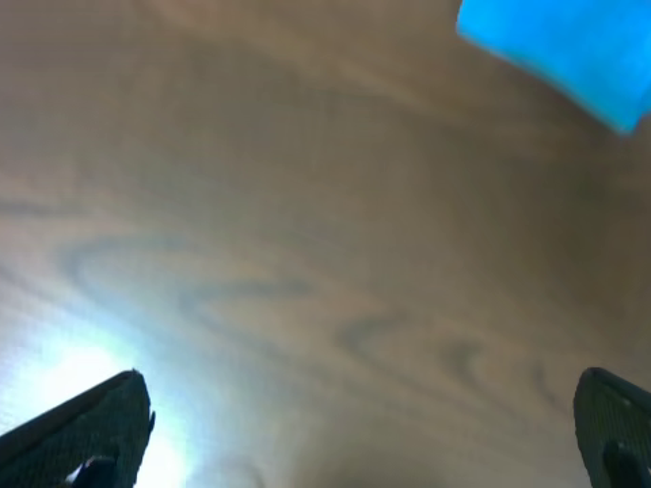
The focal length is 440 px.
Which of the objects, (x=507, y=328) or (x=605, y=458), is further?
(x=507, y=328)

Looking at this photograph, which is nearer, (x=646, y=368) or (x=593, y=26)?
(x=593, y=26)

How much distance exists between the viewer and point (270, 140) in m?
0.388

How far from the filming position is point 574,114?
40.6 cm

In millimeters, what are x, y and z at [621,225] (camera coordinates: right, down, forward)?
(282, -17, 397)

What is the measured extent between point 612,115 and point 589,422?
1.299 feet

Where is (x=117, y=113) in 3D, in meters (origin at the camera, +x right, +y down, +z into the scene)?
(-0.176, -0.111, 0.384)

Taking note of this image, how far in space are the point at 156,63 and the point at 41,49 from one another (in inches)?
3.72

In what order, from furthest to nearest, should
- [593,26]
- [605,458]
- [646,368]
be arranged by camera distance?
[646,368] > [593,26] > [605,458]

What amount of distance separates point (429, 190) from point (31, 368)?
14.05 inches

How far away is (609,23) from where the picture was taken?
35.1 cm

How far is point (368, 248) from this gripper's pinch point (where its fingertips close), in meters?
0.292

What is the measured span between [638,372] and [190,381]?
1.302 feet

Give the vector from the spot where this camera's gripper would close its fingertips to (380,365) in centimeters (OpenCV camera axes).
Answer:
(4.1, 6.9, 27.9)

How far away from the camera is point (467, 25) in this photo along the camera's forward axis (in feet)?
1.300

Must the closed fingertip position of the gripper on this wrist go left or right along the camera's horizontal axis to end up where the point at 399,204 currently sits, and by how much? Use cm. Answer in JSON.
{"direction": "right", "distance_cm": 6.0}

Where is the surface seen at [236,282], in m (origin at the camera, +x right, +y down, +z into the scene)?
(-0.074, 0.032, 0.375)

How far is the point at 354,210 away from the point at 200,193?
13.3 centimetres

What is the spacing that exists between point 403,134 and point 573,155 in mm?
165

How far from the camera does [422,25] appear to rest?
1.334ft

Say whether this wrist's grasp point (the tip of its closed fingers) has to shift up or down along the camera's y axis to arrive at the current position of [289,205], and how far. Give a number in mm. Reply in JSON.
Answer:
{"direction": "up", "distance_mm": 68}

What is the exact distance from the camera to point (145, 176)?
0.380 meters

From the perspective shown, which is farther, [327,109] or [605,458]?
[327,109]

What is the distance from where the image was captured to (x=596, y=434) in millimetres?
84

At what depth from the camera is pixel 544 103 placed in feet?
1.330

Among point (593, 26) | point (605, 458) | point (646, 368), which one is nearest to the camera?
point (605, 458)

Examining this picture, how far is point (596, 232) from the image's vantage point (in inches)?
15.56
